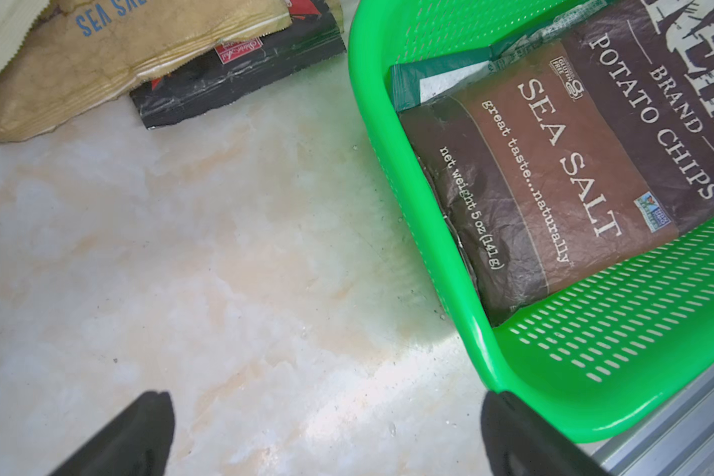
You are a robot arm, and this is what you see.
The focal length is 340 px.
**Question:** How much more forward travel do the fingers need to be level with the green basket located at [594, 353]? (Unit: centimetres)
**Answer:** 8.5 cm.

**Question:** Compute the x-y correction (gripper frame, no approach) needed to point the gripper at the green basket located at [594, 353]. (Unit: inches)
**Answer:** 6.7 in to the right, then 3.1 in down.

